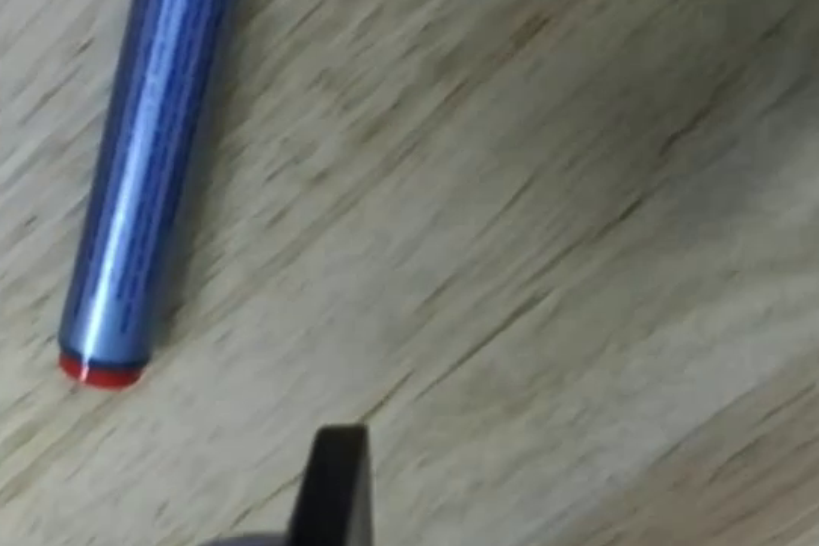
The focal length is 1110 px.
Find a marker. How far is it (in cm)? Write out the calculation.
Position in the image: (135, 174)
Opposite edges: (117, 70), (206, 90)
Apparent size = √((206 − 117)² + (90 − 70)²) = 91 px
Real size ≈ 1.6 cm
Depth = focal length × real size ÷ apparent size = 1110 × 1.6 ÷ 91 = 19.5 cm
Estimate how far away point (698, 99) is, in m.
0.23
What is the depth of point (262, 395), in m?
0.24
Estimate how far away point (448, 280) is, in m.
0.24
